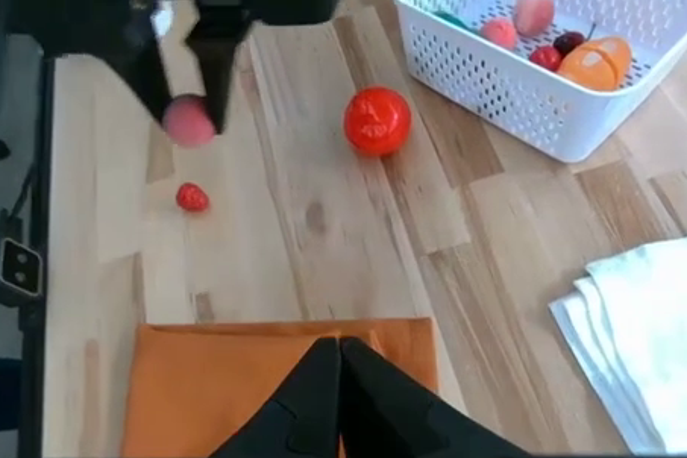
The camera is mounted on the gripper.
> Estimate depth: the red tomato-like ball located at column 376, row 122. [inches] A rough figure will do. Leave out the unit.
15
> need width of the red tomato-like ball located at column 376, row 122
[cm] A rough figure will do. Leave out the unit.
5
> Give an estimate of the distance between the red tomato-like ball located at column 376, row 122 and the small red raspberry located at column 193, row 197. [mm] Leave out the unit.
166
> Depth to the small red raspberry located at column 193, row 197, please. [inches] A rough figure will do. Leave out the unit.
17
